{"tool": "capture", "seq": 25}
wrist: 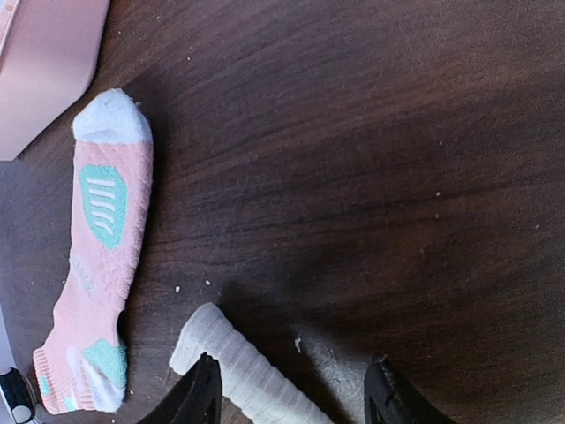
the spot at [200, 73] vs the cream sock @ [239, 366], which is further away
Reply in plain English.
Between the spot at [200, 73] and the cream sock @ [239, 366], the greater distance from the camera belongs to the spot at [200, 73].
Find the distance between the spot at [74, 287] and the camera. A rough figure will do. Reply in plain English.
The depth of the spot at [74, 287] is 181 mm.
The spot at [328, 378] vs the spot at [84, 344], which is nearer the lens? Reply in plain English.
From the camera's viewpoint, the closer of the spot at [328, 378] and the spot at [84, 344] is the spot at [328, 378].
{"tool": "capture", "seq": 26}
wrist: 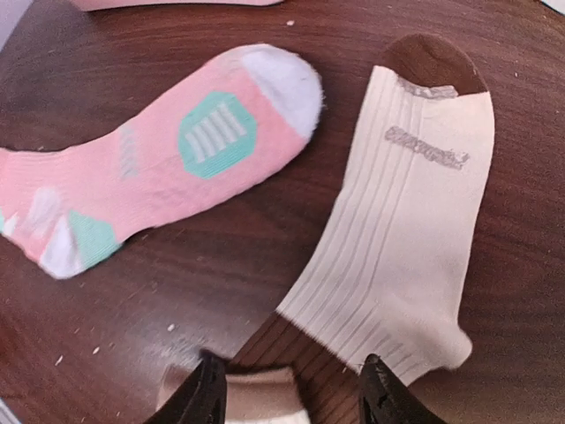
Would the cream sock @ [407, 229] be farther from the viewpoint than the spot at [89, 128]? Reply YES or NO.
NO
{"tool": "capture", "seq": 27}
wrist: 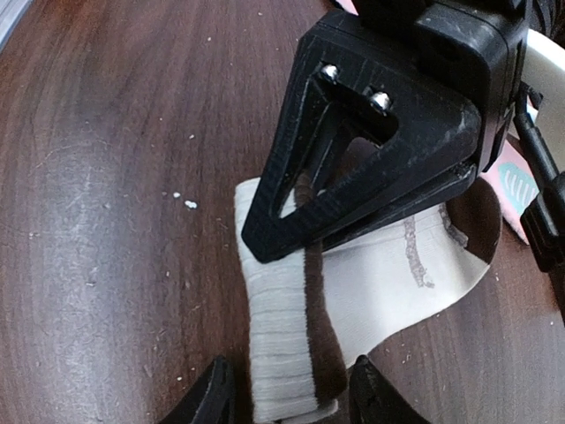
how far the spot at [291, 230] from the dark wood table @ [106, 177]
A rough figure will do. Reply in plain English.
The spot at [291, 230] and the dark wood table @ [106, 177] sit about 80 mm from each other.
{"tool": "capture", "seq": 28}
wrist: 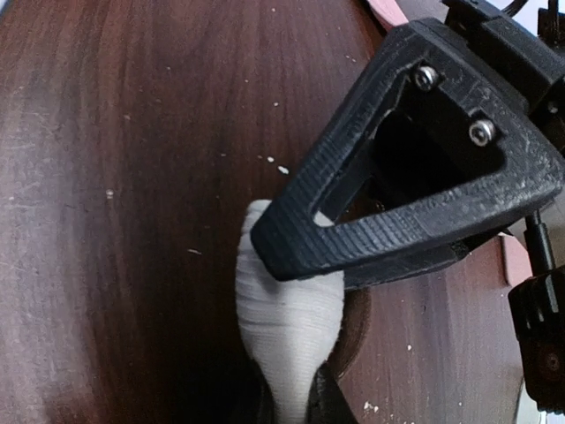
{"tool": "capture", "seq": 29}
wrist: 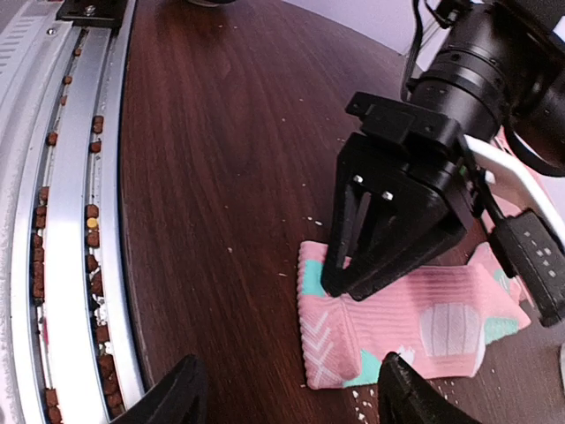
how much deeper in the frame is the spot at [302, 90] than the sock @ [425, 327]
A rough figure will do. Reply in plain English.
In this image, the spot at [302, 90] is behind the sock @ [425, 327] by roughly 109 mm.
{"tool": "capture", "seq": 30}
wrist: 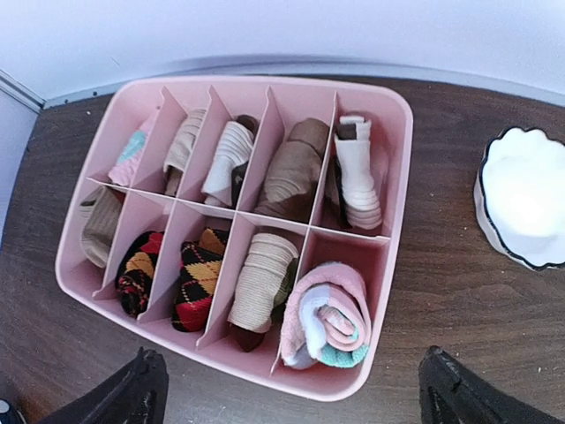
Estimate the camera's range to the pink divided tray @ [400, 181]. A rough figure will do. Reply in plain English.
Relative to the camera, the pink divided tray @ [400, 181] sits at a depth of 200 mm.
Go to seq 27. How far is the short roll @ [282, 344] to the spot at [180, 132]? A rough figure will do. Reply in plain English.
The straight-line distance between the short roll @ [282, 344] and the spot at [180, 132] is 98 mm.
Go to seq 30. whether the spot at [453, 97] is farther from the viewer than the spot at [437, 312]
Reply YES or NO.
YES
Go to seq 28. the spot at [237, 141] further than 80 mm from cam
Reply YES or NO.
YES
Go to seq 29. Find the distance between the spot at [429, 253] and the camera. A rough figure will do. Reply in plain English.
Looking through the camera, the spot at [429, 253] is about 155 mm away.
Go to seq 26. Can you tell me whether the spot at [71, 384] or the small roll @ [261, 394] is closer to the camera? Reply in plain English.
In the depth comparison of the spot at [71, 384] and the small roll @ [261, 394], the closer one is the small roll @ [261, 394].
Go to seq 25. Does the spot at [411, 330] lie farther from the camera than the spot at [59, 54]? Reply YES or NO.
NO
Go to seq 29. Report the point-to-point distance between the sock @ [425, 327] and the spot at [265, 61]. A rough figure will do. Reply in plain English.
The real-world distance between the sock @ [425, 327] and the spot at [265, 61] is approximately 295 mm.
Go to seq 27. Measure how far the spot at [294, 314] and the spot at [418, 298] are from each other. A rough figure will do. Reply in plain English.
Measured point to point, the spot at [294, 314] and the spot at [418, 298] are 82 mm apart.
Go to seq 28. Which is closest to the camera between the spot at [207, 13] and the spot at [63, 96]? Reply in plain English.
Between the spot at [207, 13] and the spot at [63, 96], the lens is nearest to the spot at [63, 96].
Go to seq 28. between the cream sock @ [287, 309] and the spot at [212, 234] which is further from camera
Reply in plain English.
Between the spot at [212, 234] and the cream sock @ [287, 309], the one that lies farther from the camera is the spot at [212, 234].
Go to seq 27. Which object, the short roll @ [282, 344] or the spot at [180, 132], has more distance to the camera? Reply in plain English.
Measured from the camera, the farther of the short roll @ [282, 344] and the spot at [180, 132] is the spot at [180, 132].
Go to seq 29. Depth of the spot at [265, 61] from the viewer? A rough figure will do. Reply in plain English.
Along the camera's viewing axis, the spot at [265, 61] is 298 mm out.
